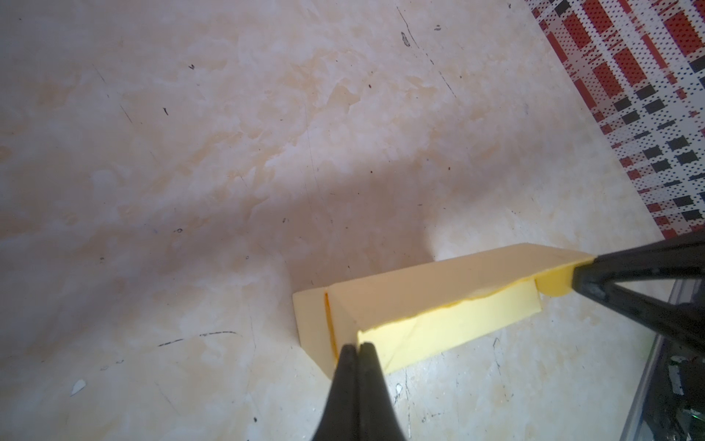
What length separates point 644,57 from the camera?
1.512ft

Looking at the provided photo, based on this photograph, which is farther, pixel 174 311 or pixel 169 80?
pixel 169 80

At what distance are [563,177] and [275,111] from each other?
1.466 ft

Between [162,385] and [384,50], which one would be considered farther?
[384,50]

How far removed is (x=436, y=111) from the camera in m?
0.33

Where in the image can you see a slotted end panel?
(317, 328)

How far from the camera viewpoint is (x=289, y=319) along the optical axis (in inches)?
7.96

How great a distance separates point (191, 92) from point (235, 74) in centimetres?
4.3

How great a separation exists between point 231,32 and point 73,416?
0.982 ft

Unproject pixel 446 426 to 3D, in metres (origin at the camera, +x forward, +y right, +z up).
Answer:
(0.230, 0.082, -0.180)

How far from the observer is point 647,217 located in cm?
48.5

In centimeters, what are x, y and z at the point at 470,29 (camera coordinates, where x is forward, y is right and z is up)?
(40.5, 18.3, 28.6)

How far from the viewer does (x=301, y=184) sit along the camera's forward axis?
9.21 inches

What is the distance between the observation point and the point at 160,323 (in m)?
0.17

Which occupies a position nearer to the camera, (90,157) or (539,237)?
(90,157)

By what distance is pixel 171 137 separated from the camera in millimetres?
202

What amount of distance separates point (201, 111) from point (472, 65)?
0.38m

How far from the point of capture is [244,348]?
0.19 metres
